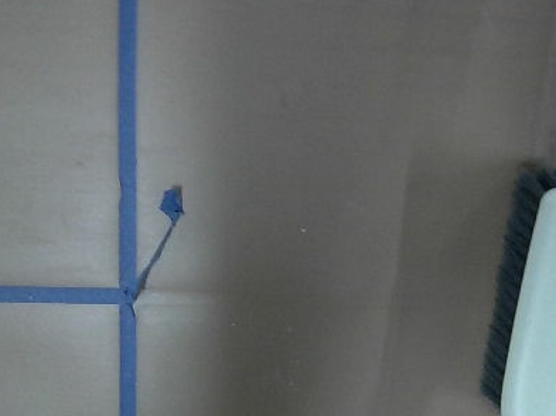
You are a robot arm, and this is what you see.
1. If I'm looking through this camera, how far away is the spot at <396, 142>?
Somewhere near 37.7 cm.
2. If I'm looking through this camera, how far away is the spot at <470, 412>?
Somewhere near 39.7 cm.
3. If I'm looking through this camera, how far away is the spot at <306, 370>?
Somewhere near 39.6 cm.
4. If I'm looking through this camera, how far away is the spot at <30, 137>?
Somewhere near 38.1 cm.
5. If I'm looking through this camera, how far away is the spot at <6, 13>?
Somewhere near 37.2 cm.
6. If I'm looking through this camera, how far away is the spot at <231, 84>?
Somewhere near 37.5 cm.
